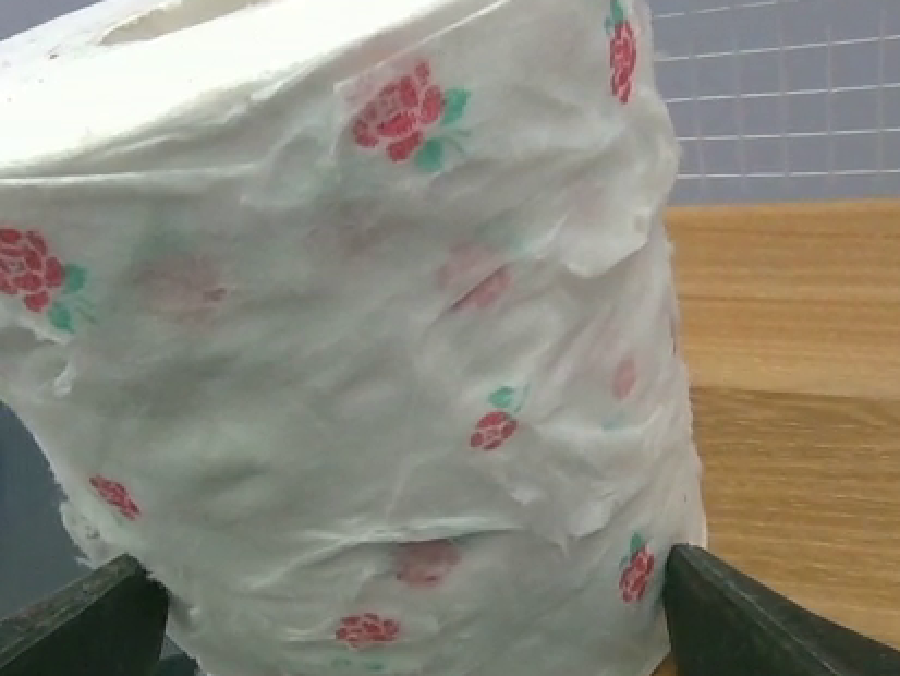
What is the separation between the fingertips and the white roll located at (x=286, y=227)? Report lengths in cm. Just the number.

7.7

